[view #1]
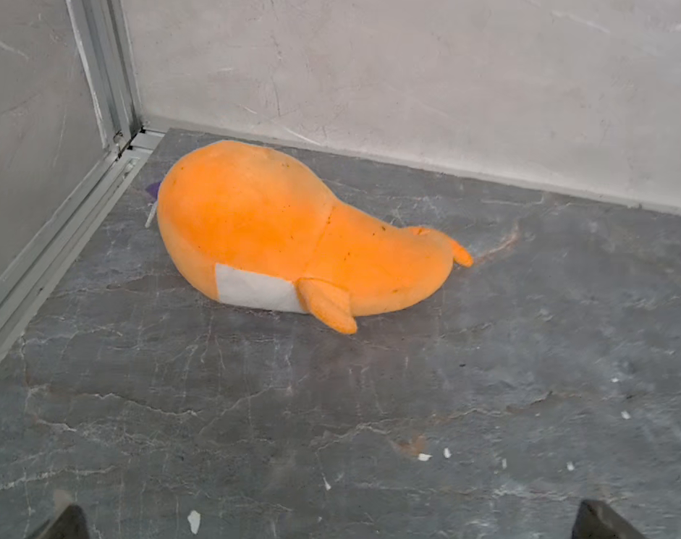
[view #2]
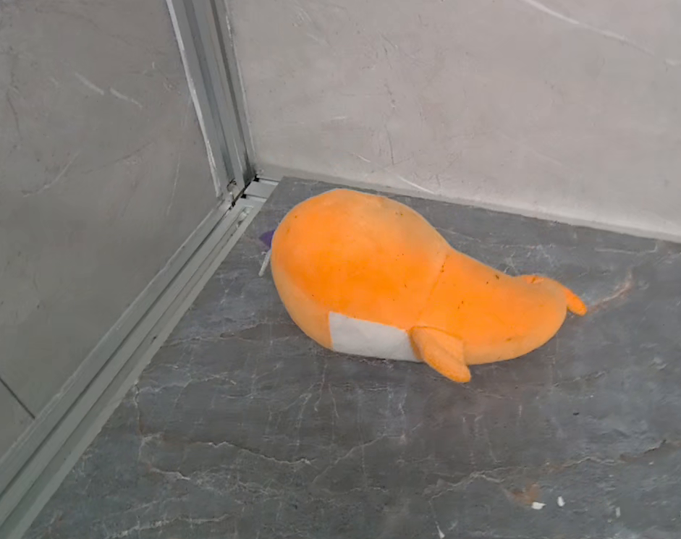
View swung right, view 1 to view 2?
no
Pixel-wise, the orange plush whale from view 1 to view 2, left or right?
right
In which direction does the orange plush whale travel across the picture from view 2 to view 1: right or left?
left
